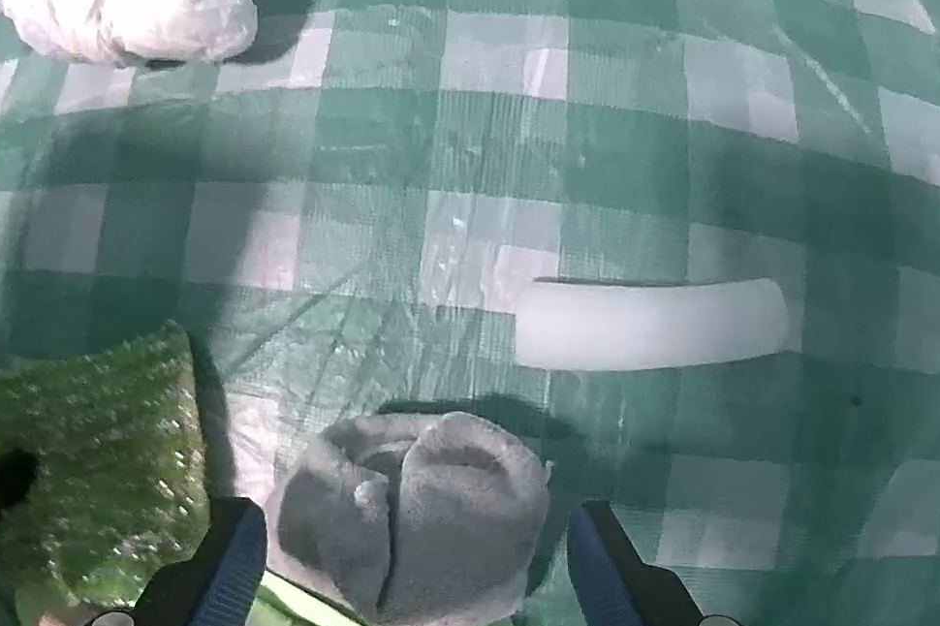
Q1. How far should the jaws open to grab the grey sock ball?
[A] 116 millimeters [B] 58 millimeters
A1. B

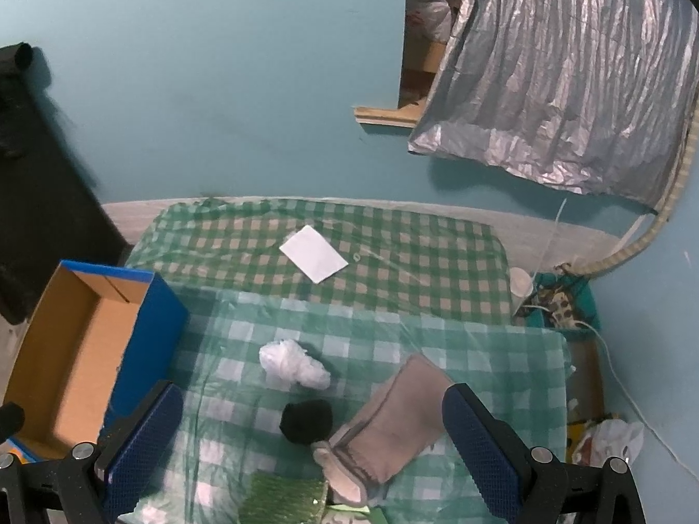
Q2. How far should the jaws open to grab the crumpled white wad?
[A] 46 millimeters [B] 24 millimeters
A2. A

